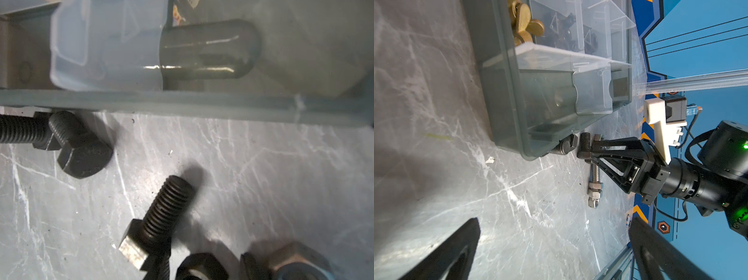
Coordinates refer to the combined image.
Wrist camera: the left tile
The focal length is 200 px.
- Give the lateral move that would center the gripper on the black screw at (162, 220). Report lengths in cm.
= 1.9 to the left
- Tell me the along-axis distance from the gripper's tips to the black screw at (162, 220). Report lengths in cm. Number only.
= 1.1
